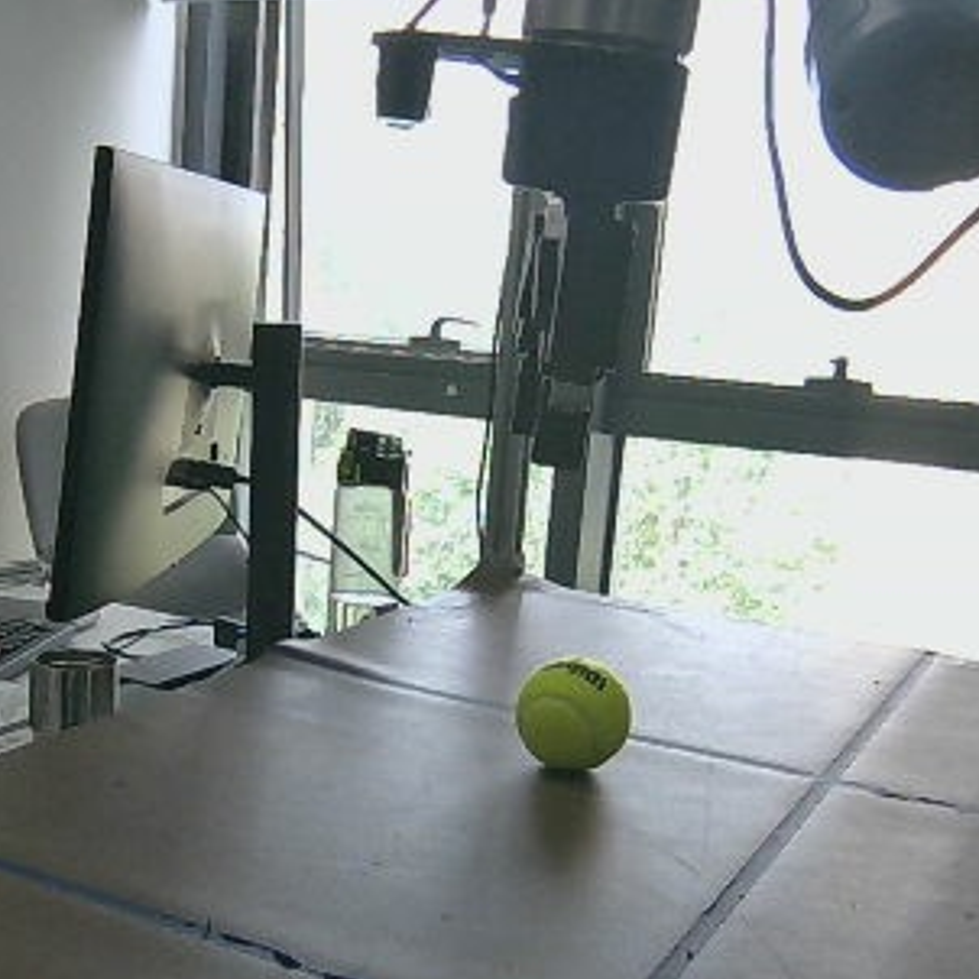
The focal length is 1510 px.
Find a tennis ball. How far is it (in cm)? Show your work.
Pixel: (572, 705)
Opposite edges: (517, 714), (630, 714)
Size in pixels = 630 − 517 = 113 px
Actual size ≈ 6.4 cm
Depth = focal length × actual size / size in pixels = 1510 × 6.4 / 113 = 85.5 cm
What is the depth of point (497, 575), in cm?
139.3
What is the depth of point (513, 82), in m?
0.630
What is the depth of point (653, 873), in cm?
74.0
